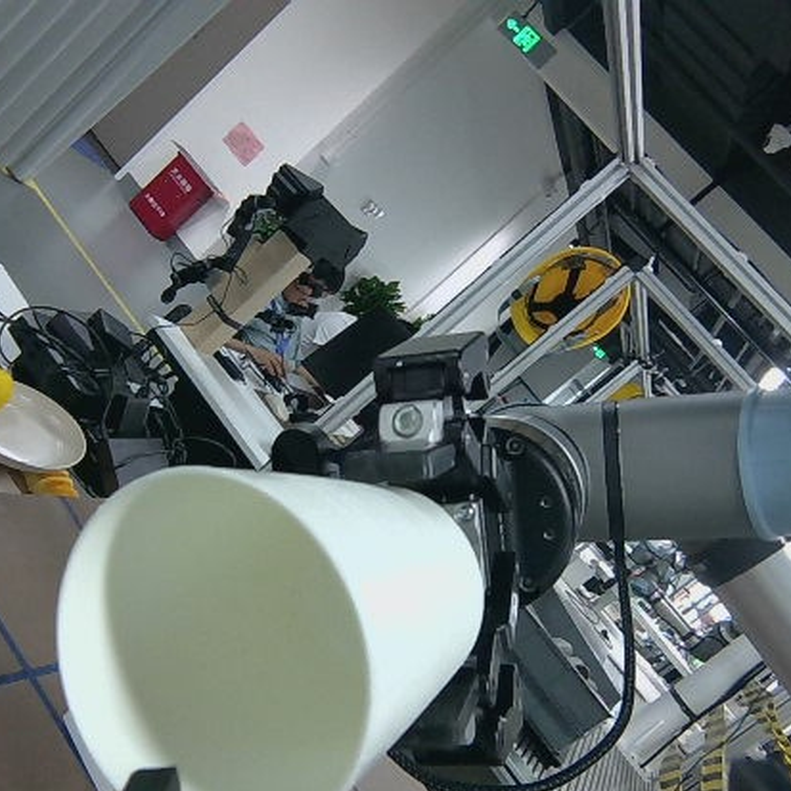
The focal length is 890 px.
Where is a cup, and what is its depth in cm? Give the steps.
Pixel: (263, 623)
Opposite edges: (112, 784), (366, 485)
Span in pixels = √((366 - 112)² + (784 - 485)²) = 392 px
Actual span ≈ 8.2 cm
Distance = focal length · actual span / span in pixels = 890 · 8.2 / 392 = 18.6 cm
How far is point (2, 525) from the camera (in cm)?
101.3
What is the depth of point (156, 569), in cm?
18.5
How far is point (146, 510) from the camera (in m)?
0.176
